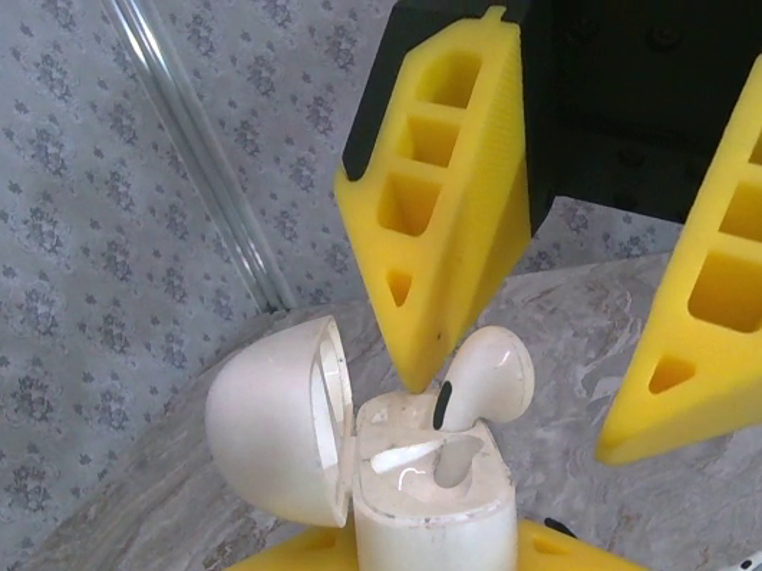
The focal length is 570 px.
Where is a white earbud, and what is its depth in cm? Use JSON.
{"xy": [488, 386], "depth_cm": 8.6}
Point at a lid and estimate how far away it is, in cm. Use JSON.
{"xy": [279, 416], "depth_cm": 6.2}
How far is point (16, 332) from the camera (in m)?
0.545
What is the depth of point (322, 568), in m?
0.071
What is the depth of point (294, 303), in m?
0.902
